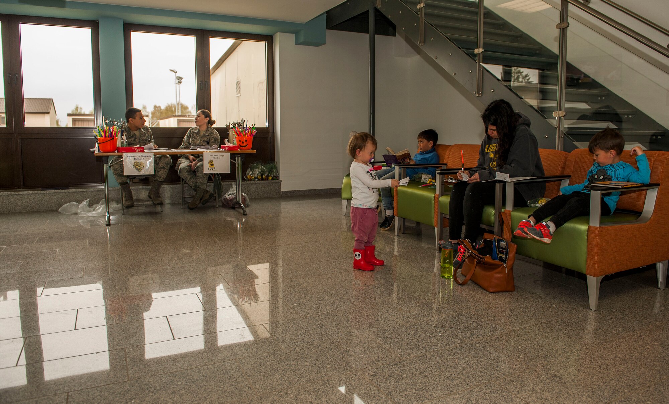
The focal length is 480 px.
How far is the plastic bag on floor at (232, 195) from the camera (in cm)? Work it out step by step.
Endpoints: (222, 199), (249, 199)
Real size ≈ 35.1 cm
Size in the image = 249 - 222 = 27 px
Depth = focal length · real size / size in the image = 480 · 35.1 / 27 = 624.0 cm
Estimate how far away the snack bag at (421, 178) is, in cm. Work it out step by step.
Endpoints: (410, 178), (431, 177)
Real size ≈ 20.8 cm
Size in the image = √((431 - 410)² + (178 - 177)²) = 21 px
Depth = focal length · real size / size in the image = 480 · 20.8 / 21 = 475.4 cm
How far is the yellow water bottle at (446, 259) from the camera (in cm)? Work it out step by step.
Endpoints: (444, 240), (445, 278)
Real size ≈ 25.7 cm
Size in the image = √((445 - 444)² + (278 - 240)²) = 38 px
Depth = focal length · real size / size in the image = 480 · 25.7 / 38 = 324.6 cm
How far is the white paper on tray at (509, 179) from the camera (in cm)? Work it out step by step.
Endpoints: (496, 172), (536, 177)
Real size ≈ 27.3 cm
Size in the image = √((536 - 496)² + (177 - 172)²) = 40 px
Depth = focal length · real size / size in the image = 480 · 27.3 / 40 = 327.6 cm
